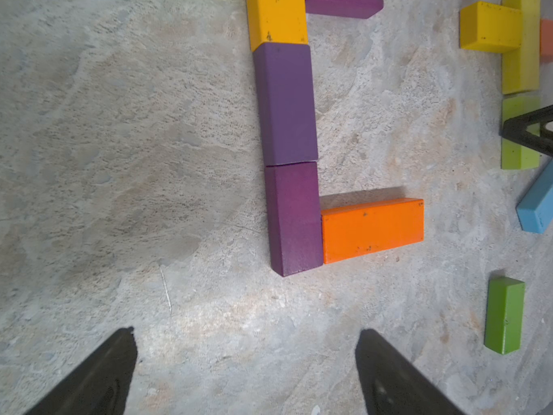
the orange foot block at (373, 227) side relative to gripper (left/right) - right
offset to the purple crossbar block at (281, 60), gripper frame - right by 1in, then up by 3in, then forward by 4in
depth reading for the orange foot block at (373, 227) - 7in
